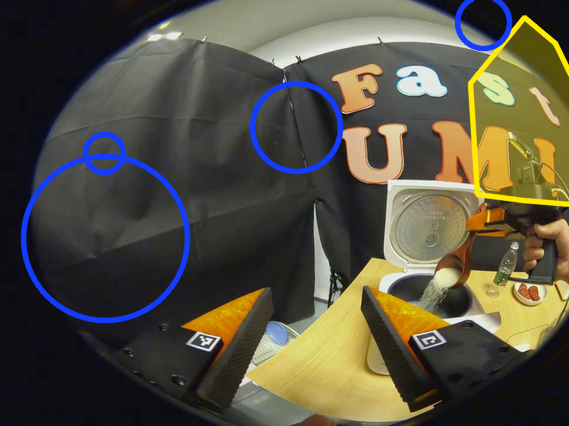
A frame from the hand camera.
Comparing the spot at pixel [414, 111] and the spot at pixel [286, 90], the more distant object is the spot at pixel [286, 90].
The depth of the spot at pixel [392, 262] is 418 mm.
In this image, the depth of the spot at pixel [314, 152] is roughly 1017 mm.
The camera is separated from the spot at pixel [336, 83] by 800 mm.
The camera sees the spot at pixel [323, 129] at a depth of 968 mm.
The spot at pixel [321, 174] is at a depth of 1042 mm.
